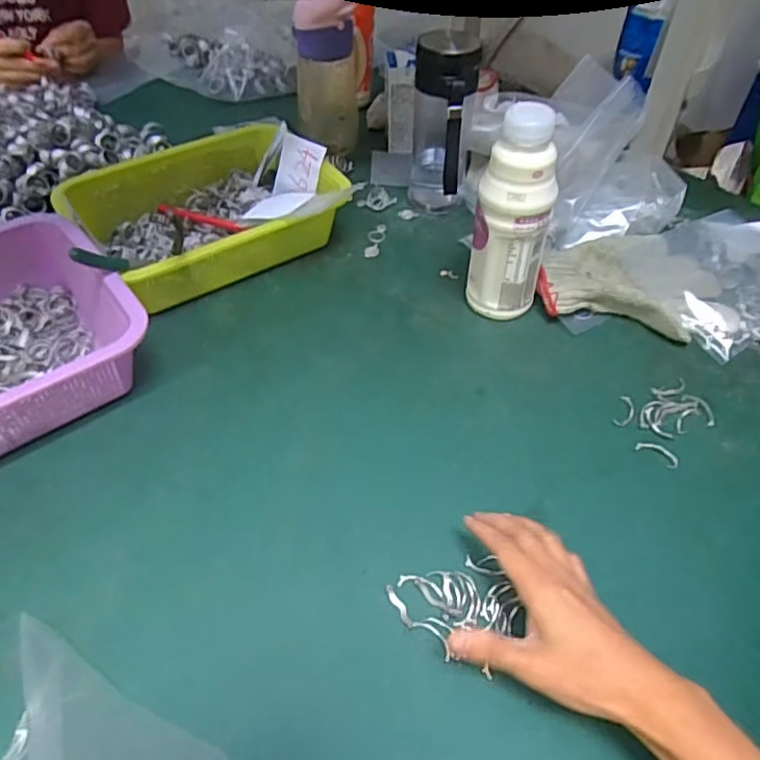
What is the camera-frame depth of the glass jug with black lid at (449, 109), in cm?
67.6
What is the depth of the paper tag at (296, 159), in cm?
66.8
